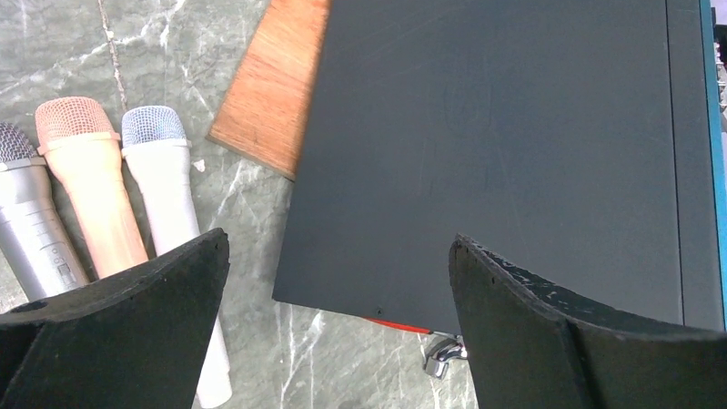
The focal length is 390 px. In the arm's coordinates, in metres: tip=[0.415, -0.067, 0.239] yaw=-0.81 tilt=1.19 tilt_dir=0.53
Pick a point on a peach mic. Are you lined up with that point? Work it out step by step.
Peach mic: pixel (78, 138)
Where the gripper would land if it went straight down: (213, 265)
Offset right in the image ≈ -0.105 m
Offset up in the image ≈ 0.075 m
Image right, in the arm's axes = (cos(yaw), sin(yaw)) = (cos(-0.81), sin(-0.81)) = (0.689, -0.724)
Image up, in the arm's axes = (-sin(yaw), cos(yaw)) = (0.724, 0.689)
Move = offset right × image right + offset up × image up = -0.105 × (0.689, -0.724) + 0.075 × (0.724, 0.689) = (-0.018, 0.128) m
Target = tip + move = (0.415, -0.067) + (-0.018, 0.128) = (0.397, 0.061) m
Distance to move = √((-0.018)² + 0.128²) = 0.129 m
Lined up (within 0.02 m)? 0.129 ≥ 0.02, so no
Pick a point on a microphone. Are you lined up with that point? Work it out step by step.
Microphone: pixel (11, 197)
Where the gripper would land if it went straight down: (213, 265)
Offset right in the image ≈ -0.134 m
Offset up in the image ≈ 0.033 m
Image right, in the arm's axes = (cos(yaw), sin(yaw)) = (cos(-0.81), sin(-0.81)) = (0.689, -0.724)
Image up, in the arm's axes = (-sin(yaw), cos(yaw)) = (0.724, 0.689)
Move = offset right × image right + offset up × image up = -0.134 × (0.689, -0.724) + 0.033 × (0.724, 0.689) = (-0.068, 0.120) m
Target = tip + move = (0.415, -0.067) + (-0.068, 0.120) = (0.347, 0.053) m
Distance to move = √((-0.068)² + 0.120²) = 0.138 m
Lined up (within 0.02 m)? 0.138 ≥ 0.02, so no
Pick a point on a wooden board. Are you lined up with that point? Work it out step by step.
Wooden board: pixel (257, 127)
Where the gripper would land if it went straight down: (213, 265)
Offset right in the image ≈ 0.024 m
Offset up in the image ≈ 0.125 m
Image right, in the arm's axes = (cos(yaw), sin(yaw)) = (cos(-0.81), sin(-0.81)) = (0.689, -0.724)
Image up, in the arm's axes = (-sin(yaw), cos(yaw)) = (0.724, 0.689)
Move = offset right × image right + offset up × image up = 0.024 × (0.689, -0.724) + 0.125 × (0.724, 0.689) = (0.107, 0.069) m
Target = tip + move = (0.415, -0.067) + (0.107, 0.069) = (0.522, 0.002) m
Distance to move = √(0.107² + 0.069²) = 0.127 m
Lined up (within 0.02 m)? 0.127 ≥ 0.02, so no
